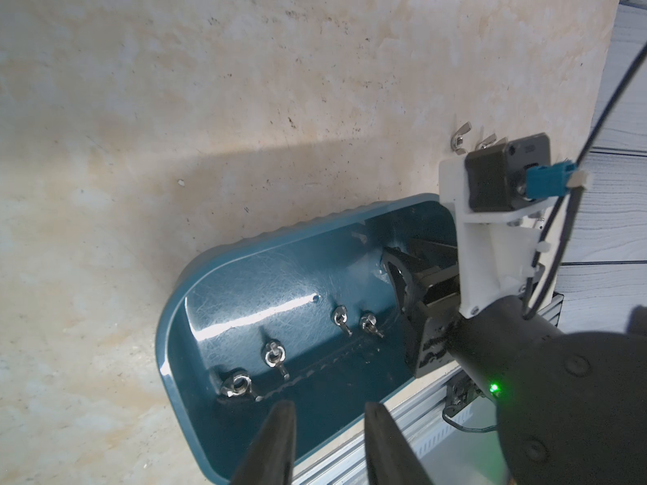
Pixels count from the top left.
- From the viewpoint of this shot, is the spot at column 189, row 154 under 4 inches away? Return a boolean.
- false
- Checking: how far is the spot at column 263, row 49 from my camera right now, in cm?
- 18.8 centimeters
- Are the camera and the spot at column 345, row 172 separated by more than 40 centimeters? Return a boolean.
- false
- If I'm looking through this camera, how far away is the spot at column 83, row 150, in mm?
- 150 millimeters
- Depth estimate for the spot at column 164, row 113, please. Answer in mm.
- 166 millimeters
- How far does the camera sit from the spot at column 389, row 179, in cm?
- 27.2 centimeters
